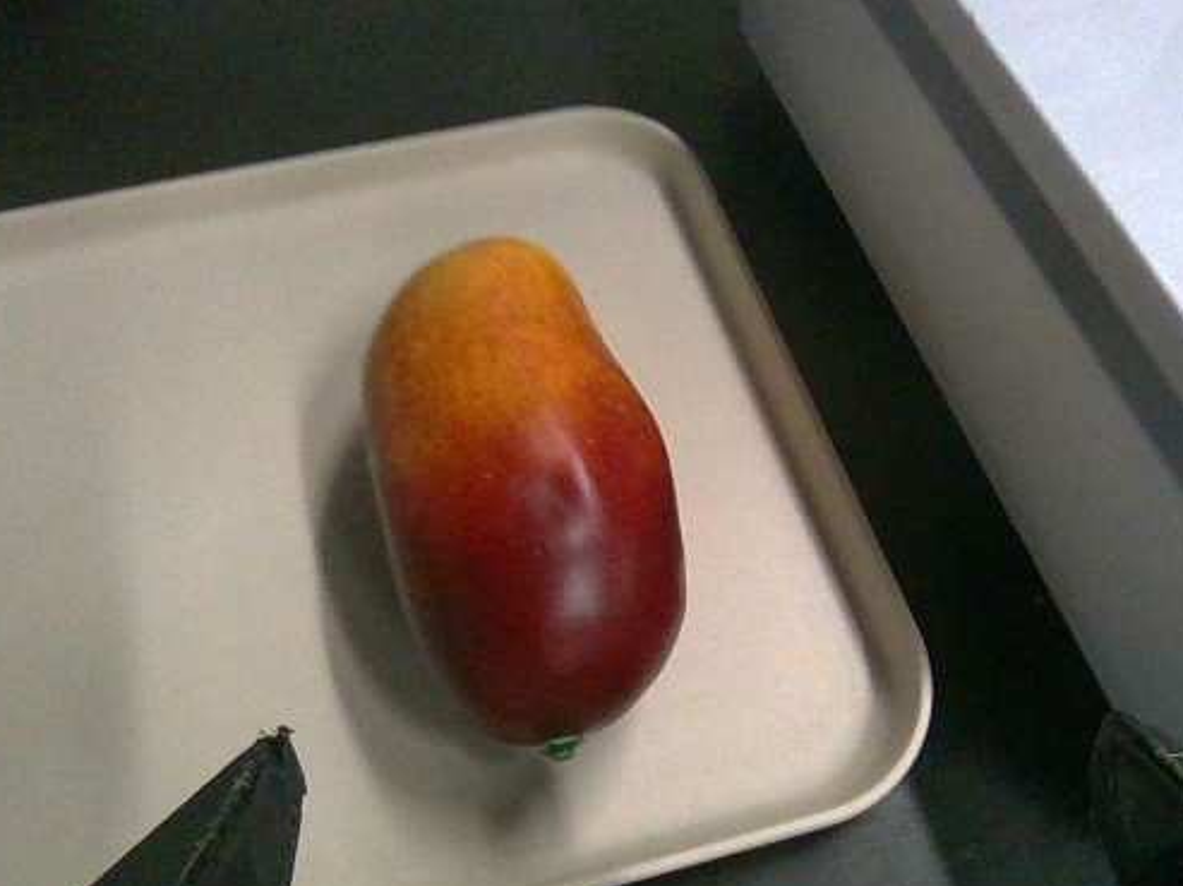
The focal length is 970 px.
The dark red mango measures 0.057m across.
The dark red mango lies at a distance from the beige tray of about 0.137m.
In the depth comparison of the beige tray and the white scale, the closer one is the white scale.
Judging by eye, the dark red mango is 0.178m from the camera.
